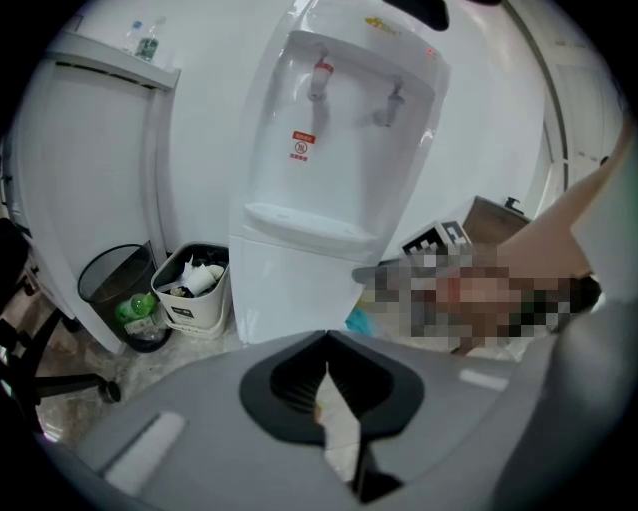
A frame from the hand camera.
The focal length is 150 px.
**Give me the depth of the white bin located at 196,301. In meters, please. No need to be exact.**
0.29 metres

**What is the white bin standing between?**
A dark bin and the water dispenser

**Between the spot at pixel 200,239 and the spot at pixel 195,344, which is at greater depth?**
the spot at pixel 200,239

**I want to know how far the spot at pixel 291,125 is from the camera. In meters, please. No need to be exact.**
0.18 metres

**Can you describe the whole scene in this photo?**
A white water dispenser stands against a white wall, with two waste bins on the floor to its left and a desk beyond them. On the right, a person's arm reaches in, and part of that area is pixelated. A grey and black gripper holding a pale scrap fills the bottom of the view.

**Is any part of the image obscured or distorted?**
Yes, an area on the right is pixelated, and the wide-angle lens bends the scene and darkens the corners.

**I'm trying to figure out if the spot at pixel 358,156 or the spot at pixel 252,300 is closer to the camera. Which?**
the spot at pixel 358,156

